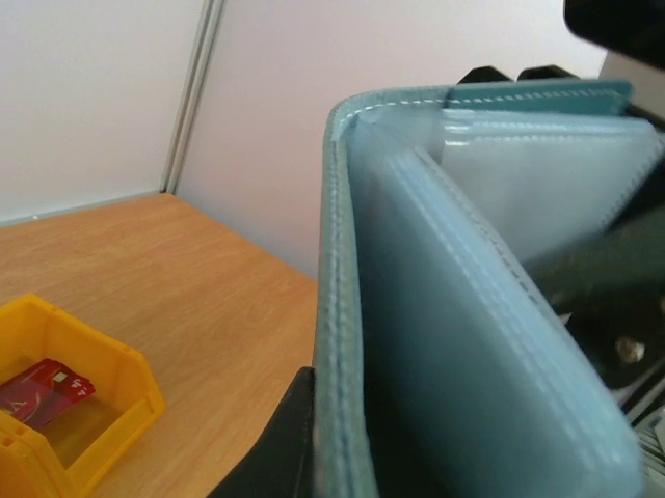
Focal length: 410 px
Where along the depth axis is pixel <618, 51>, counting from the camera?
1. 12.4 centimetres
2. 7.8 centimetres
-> 1.
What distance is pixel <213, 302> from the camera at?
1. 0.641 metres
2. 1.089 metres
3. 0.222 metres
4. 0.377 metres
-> 1.
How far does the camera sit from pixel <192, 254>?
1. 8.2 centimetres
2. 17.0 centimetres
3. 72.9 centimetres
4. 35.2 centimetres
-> 3.
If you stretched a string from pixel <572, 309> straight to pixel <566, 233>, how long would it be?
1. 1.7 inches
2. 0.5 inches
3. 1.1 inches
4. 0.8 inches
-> 1.
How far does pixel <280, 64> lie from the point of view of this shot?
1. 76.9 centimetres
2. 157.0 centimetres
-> 1.
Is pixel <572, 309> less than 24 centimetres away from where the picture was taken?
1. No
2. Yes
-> 2.
